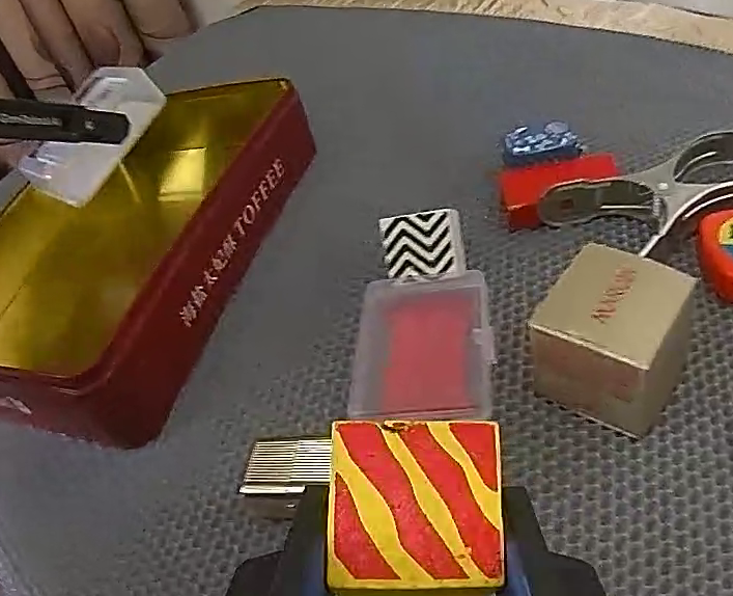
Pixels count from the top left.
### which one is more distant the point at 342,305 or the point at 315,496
The point at 342,305

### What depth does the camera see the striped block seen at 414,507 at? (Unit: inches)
3.8 in

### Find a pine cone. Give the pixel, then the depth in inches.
Not visible

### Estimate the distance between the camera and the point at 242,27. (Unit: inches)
24.0 in

